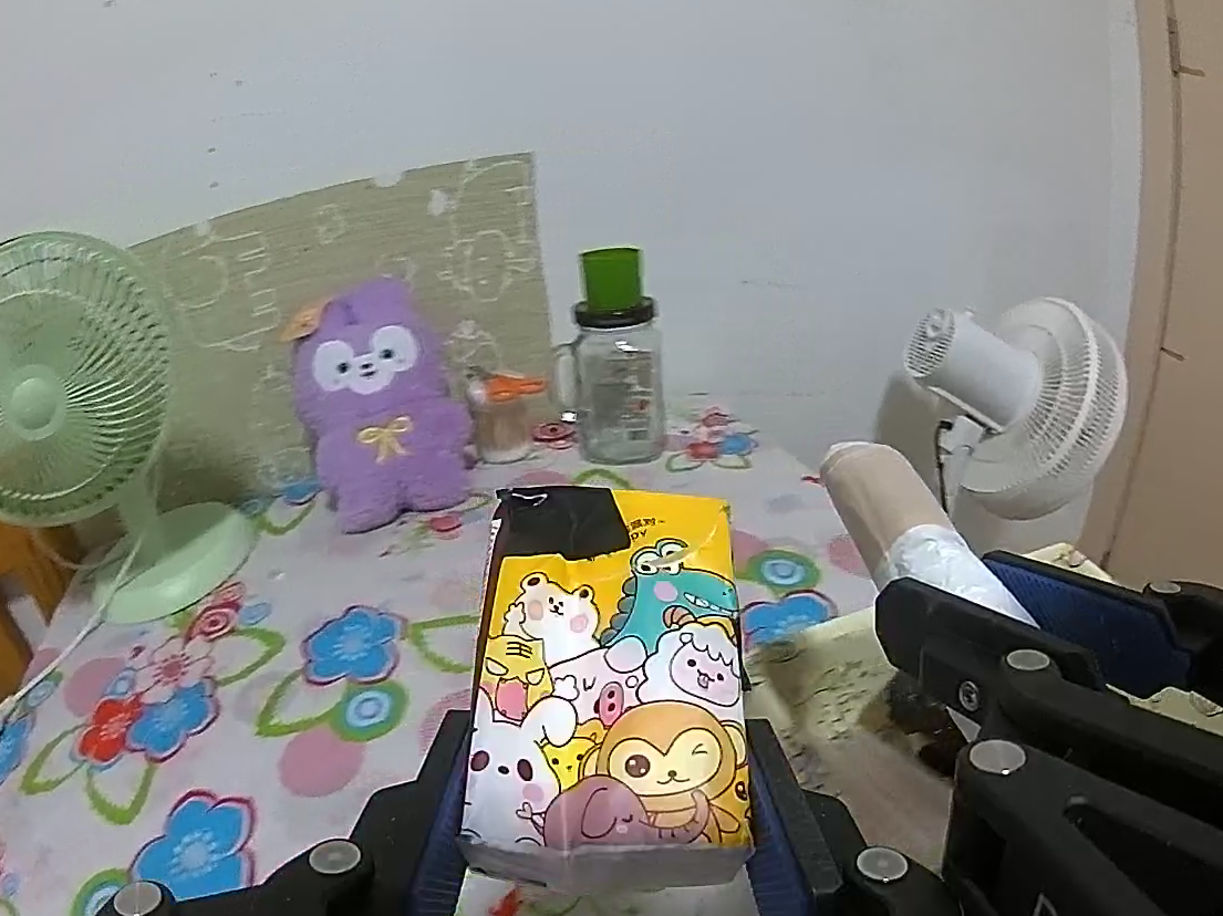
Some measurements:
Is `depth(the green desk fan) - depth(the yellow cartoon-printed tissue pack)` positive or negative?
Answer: positive
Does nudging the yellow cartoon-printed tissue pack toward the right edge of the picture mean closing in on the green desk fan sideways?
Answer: no
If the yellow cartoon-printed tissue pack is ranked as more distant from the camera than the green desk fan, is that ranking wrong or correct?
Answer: wrong
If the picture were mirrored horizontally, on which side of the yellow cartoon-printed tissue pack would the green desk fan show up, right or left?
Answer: right
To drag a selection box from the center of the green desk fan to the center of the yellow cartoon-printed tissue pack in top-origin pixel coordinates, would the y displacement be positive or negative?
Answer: positive
